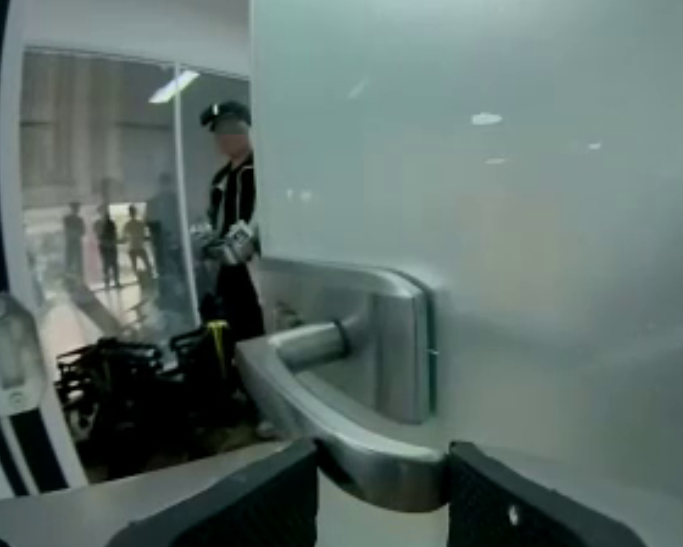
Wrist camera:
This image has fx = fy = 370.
Can you estimate how far pixel <115, 23> is from pixel <135, 140>?
A: 5.8 feet B: 2.1 feet C: 9.4 feet D: 3.5 feet
Answer: D
Is pixel <340, 42> more in the foreground than pixel <213, 30>?
A: Yes B: No
Answer: A
What's the z-distance of pixel <45, 233> from the camera?
A: 13.0 feet B: 8.8 feet C: 6.0 feet D: 19.1 feet
Answer: B
Estimate the camera's range to pixel <145, 313>.
A: 10.8 feet B: 22.8 feet
Answer: A
What's the spatial distance between pixel <213, 30> and pixel <101, 164>?
A: 13.1 feet B: 8.5 feet C: 20.0 feet D: 5.6 feet
Answer: D
